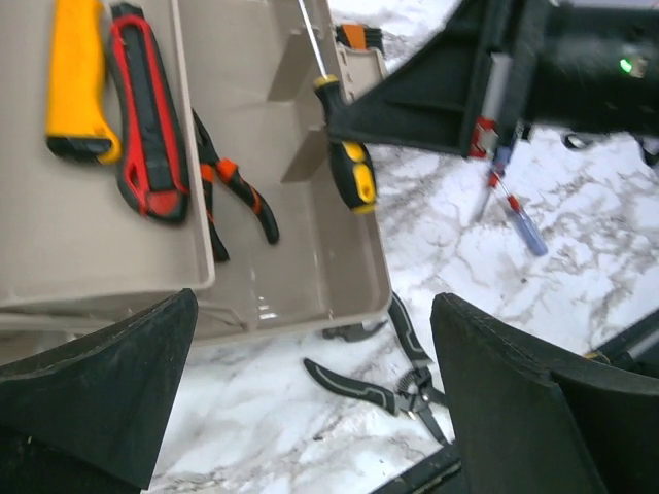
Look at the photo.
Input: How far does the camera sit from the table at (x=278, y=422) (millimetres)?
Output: roughly 356 mm
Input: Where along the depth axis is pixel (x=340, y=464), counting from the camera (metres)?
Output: roughly 0.362 m
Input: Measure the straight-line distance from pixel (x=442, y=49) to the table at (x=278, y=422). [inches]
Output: roughly 12.4 in
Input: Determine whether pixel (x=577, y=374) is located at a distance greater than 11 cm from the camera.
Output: nope
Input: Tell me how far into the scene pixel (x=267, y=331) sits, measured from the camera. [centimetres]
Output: roughly 28.5 cm
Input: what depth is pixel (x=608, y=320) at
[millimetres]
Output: roughly 526 mm
